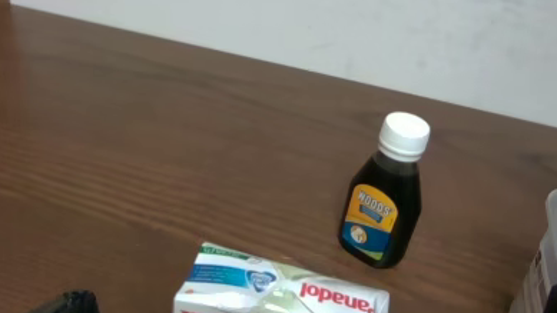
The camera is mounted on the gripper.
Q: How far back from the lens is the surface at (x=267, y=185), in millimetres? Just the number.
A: 409
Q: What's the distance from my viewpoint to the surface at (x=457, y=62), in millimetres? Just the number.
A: 564
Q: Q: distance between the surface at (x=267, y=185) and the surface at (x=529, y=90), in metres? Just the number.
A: 0.37
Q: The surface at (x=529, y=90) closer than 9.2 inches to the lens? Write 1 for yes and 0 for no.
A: 0
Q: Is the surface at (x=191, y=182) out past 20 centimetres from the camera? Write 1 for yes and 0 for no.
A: 1
